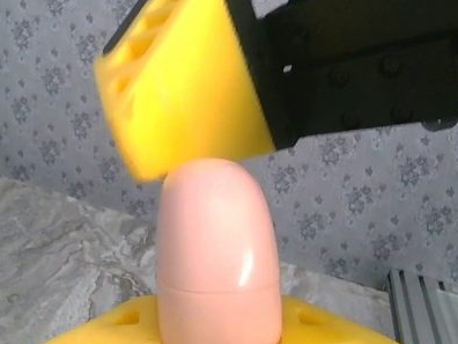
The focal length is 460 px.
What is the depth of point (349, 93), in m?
0.142
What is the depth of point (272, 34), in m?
0.149
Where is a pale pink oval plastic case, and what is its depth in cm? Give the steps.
Position in the image: (216, 255)
Endpoints: (157, 296), (278, 289)
Size in the image = sqrt((278 - 157)^2 + (296 - 289)^2) = 121 px
Physical size ≈ 1.9 cm
Distance = focal length * physical size / size in the image = 460 * 1.9 / 121 = 7.2 cm
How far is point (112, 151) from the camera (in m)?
0.767
